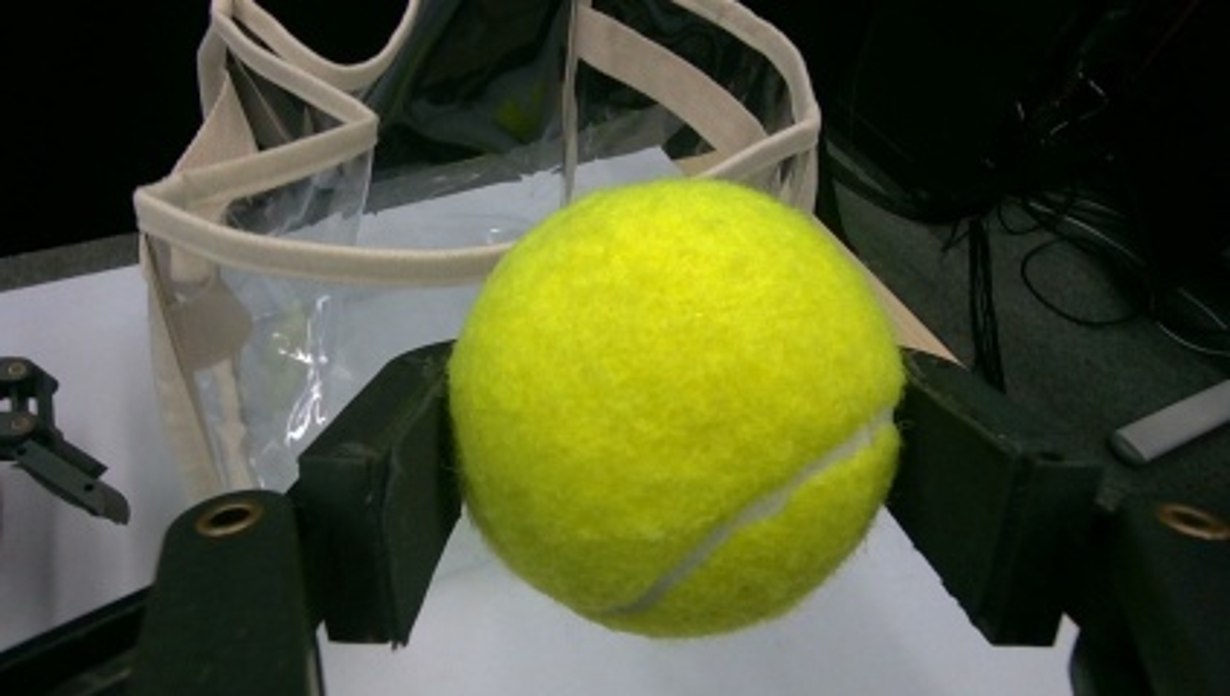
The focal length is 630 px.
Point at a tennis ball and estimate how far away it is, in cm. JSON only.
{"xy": [677, 375], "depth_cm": 7.1}
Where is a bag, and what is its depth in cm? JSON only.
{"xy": [543, 111], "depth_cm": 38.1}
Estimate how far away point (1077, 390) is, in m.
1.266
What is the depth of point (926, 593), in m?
0.327
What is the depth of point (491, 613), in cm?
30.2
